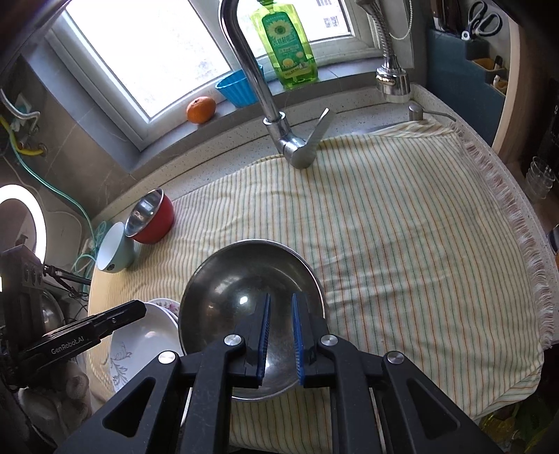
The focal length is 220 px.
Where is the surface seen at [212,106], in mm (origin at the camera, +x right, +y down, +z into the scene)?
(-156, -311, 409)

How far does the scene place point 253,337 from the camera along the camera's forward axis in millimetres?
82

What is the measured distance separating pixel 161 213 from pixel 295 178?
0.23 meters

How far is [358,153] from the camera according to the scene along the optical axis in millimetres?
301

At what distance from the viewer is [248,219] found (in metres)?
0.31

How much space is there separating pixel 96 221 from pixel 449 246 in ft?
3.21

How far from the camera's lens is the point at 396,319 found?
190mm

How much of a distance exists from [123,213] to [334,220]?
65.9 centimetres

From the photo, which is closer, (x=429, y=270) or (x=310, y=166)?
(x=429, y=270)

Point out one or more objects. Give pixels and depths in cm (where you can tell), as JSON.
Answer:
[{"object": "tall faucet", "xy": [296, 150], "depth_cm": 28.7}, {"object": "ring light", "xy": [21, 224]}, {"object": "pale green bowl", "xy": [111, 251]}, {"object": "large steel bowl", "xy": [237, 290], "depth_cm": 19.7}]

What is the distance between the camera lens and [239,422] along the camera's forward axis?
186mm

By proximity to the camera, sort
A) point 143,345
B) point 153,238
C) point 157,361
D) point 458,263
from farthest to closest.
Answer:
point 153,238 > point 143,345 > point 458,263 > point 157,361

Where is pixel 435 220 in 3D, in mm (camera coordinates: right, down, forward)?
(188, -26, 214)

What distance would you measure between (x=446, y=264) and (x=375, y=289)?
0.302ft

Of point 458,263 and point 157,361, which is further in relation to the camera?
point 458,263

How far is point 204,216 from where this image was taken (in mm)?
352

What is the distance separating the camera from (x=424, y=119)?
0.28 meters

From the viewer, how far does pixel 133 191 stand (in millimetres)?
531
